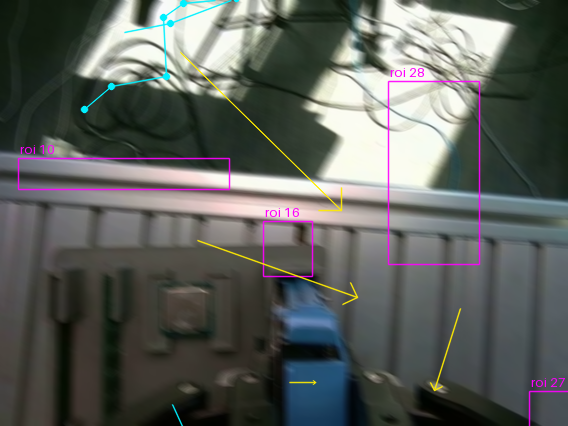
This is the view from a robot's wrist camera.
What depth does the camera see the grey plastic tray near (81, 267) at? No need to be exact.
Roughly 254 millimeters
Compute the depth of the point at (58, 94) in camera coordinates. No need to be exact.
Roughly 1111 millimeters
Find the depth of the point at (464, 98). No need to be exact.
Roughly 1202 millimeters
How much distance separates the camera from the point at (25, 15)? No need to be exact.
Roughly 1117 millimeters
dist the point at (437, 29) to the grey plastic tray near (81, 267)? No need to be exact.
Roughly 1357 millimeters
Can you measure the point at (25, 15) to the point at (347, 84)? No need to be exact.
Roughly 1064 millimeters
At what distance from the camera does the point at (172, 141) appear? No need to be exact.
Roughly 1125 millimeters
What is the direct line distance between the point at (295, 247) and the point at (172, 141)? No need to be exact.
Roughly 967 millimeters
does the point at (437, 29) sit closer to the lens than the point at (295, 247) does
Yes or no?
No
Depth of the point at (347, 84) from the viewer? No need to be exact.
Roughly 1174 millimeters
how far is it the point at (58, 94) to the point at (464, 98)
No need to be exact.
Roughly 1350 millimeters
